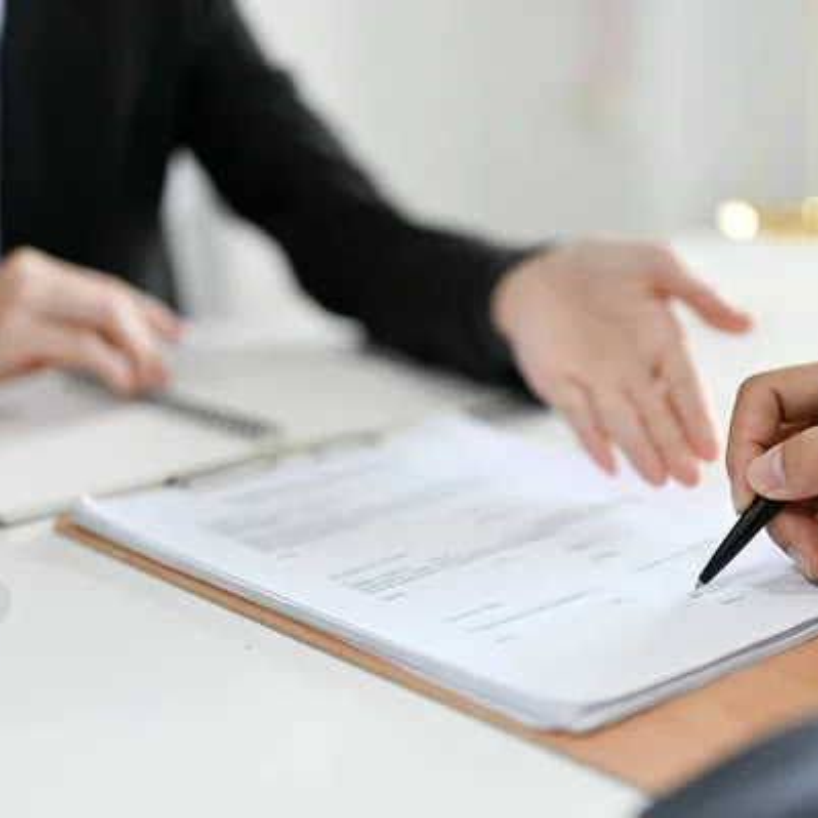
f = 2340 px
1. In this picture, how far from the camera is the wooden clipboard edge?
76.5 cm
